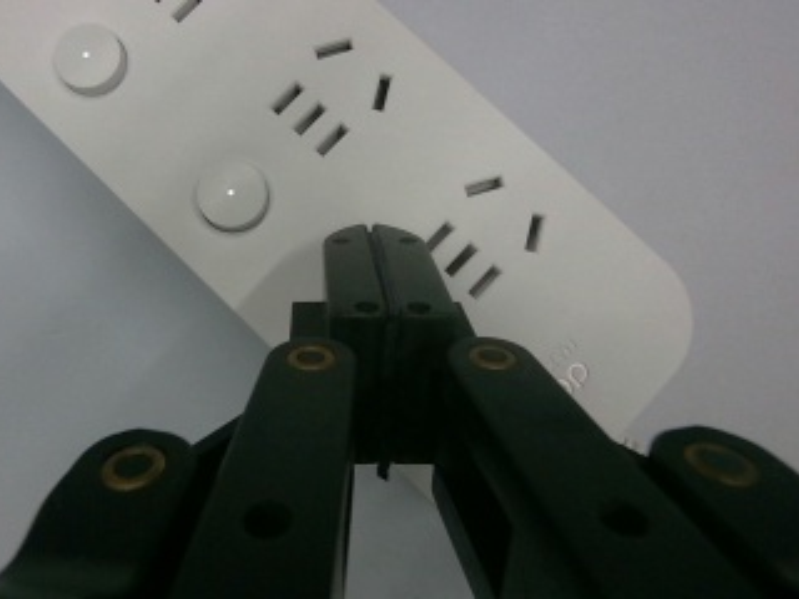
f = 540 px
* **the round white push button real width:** 1.4 centimetres
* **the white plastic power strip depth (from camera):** 11.0 centimetres
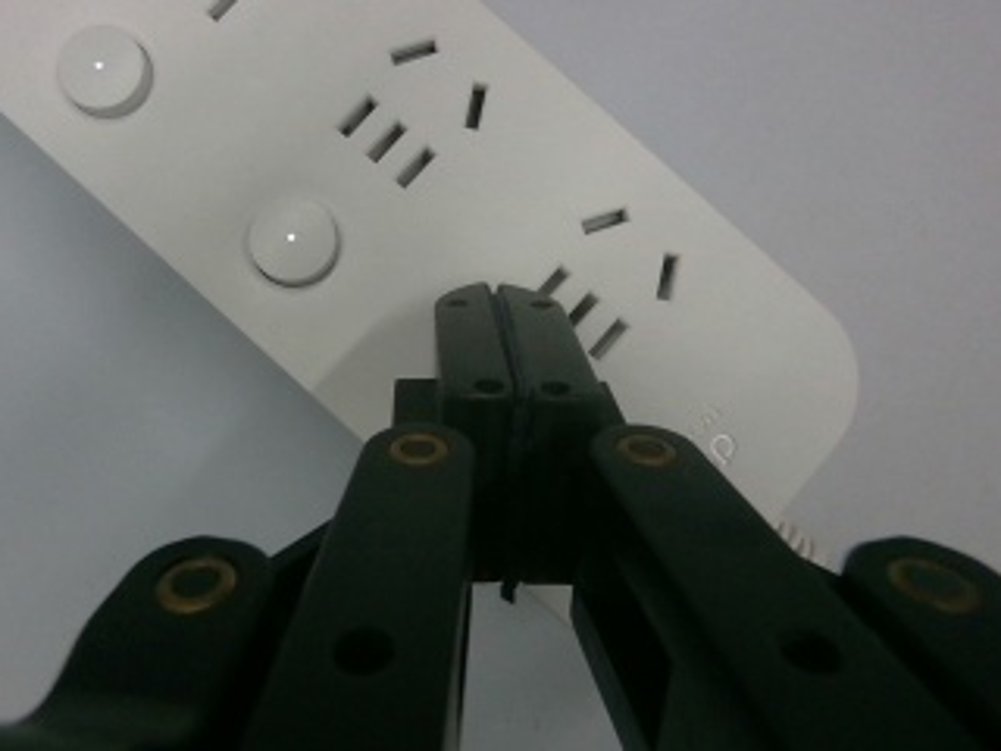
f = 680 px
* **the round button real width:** 1.4 centimetres
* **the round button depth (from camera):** 10.8 centimetres
